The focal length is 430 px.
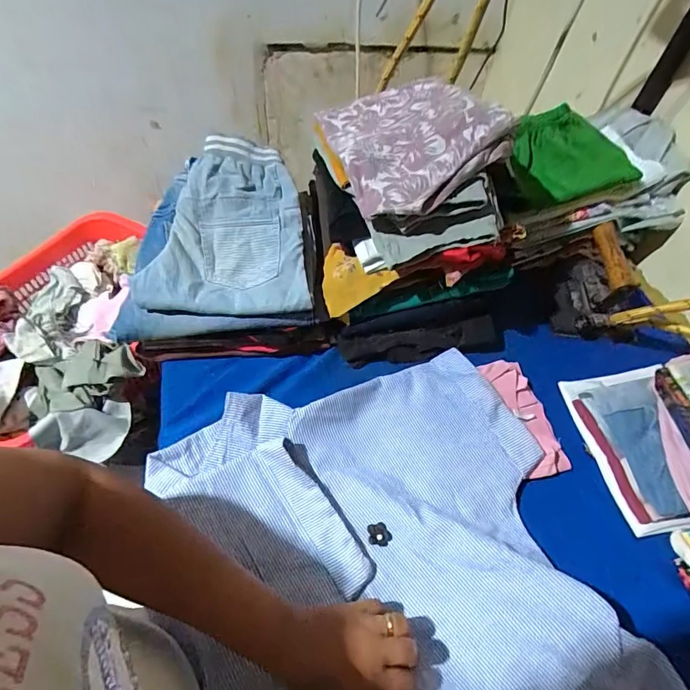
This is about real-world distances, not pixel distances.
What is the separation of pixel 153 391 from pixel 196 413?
67.3cm

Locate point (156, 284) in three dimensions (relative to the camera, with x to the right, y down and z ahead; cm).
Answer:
(-22.3, -6.9, 51.7)

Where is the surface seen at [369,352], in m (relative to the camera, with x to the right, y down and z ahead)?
(0.034, 0.013, 0.598)

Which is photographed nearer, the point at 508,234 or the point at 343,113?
the point at 508,234

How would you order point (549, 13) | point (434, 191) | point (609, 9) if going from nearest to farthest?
1. point (434, 191)
2. point (549, 13)
3. point (609, 9)

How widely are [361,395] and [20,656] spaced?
1.369 ft

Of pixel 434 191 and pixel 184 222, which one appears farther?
pixel 184 222

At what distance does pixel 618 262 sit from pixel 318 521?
564 mm

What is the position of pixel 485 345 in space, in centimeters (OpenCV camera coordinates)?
(20.3, 0.4, 62.2)

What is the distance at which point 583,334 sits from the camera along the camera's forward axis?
66.5 centimetres

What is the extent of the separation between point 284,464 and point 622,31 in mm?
1036

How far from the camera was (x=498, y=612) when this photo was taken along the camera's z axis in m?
0.405

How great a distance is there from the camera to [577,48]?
88.8 centimetres

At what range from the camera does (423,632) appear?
40.2cm

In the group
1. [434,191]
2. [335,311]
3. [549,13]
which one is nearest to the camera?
[434,191]

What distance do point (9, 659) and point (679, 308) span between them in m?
0.715

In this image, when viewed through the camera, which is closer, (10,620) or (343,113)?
(10,620)

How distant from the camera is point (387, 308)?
578 millimetres

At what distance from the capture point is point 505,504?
48.3 centimetres

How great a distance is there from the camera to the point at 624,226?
71.1 cm

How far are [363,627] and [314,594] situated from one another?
0.079 metres

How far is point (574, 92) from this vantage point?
0.942 metres

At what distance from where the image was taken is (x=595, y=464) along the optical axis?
1.730 feet
